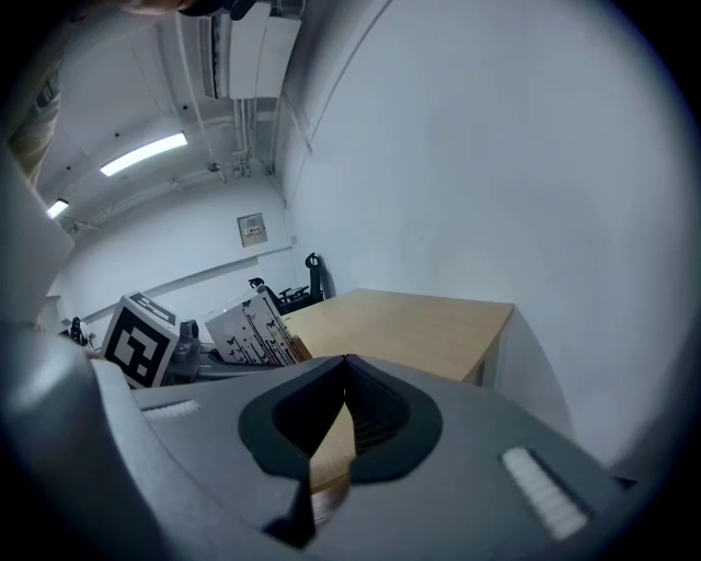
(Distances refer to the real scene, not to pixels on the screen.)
Between pixel (216, 156) and pixel (285, 230), the distance is 68.0 inches.
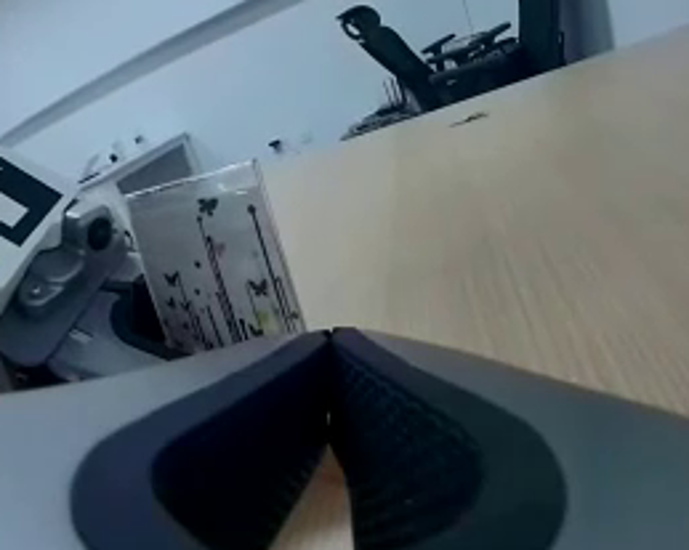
Between pixel (208, 128) and pixel (442, 328), the distance is 120.4 inches.
